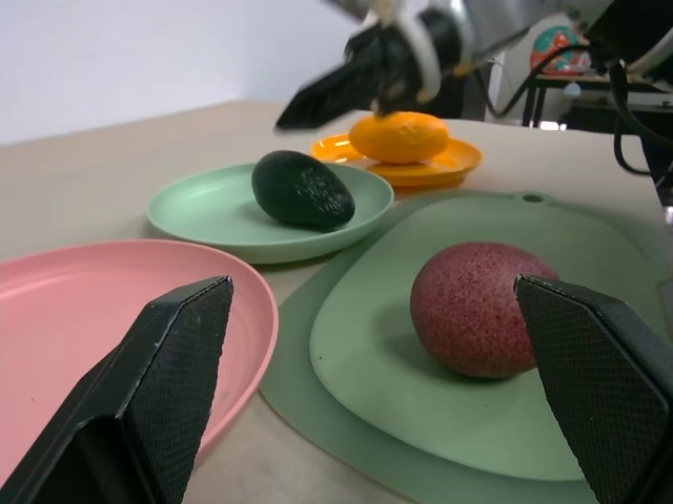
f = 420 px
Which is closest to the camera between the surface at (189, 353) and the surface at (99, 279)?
The surface at (189, 353).
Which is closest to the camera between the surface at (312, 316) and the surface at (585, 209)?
The surface at (312, 316).
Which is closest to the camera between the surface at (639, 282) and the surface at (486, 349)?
The surface at (486, 349).
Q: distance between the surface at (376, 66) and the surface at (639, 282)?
About 8.2 inches.
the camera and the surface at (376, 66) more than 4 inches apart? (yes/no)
Yes.
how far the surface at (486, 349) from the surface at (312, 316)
About 3.7 inches.
